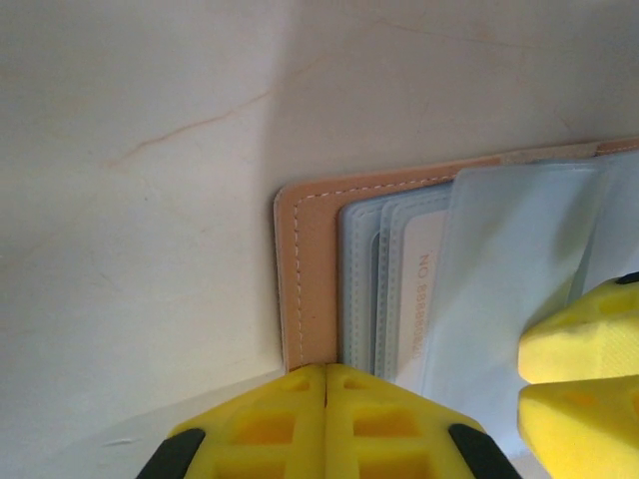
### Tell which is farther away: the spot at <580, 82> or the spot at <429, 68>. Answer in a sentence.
The spot at <580, 82> is deeper.

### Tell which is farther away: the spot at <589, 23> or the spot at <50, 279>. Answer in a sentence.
The spot at <589, 23> is deeper.

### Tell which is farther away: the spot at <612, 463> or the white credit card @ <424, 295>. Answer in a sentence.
The white credit card @ <424, 295> is deeper.

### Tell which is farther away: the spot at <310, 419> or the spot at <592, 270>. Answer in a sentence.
The spot at <592, 270> is deeper.

